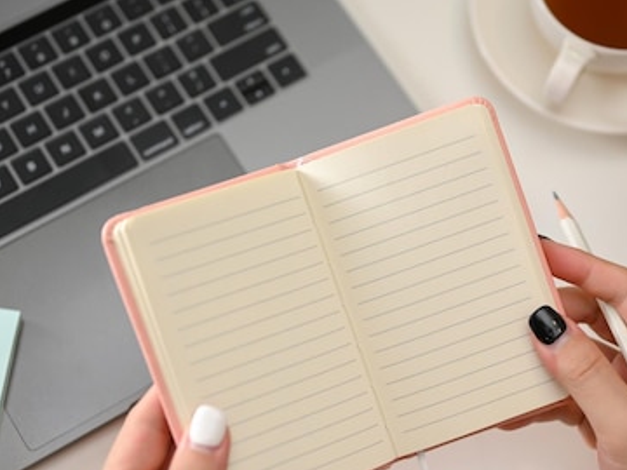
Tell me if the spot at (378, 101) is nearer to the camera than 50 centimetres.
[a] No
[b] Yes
a
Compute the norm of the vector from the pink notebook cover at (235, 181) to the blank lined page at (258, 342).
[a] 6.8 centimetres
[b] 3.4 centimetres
a
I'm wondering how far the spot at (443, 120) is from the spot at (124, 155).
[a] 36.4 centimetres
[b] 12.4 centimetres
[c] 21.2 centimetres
c
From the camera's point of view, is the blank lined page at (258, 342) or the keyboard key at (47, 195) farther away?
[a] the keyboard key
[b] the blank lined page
a
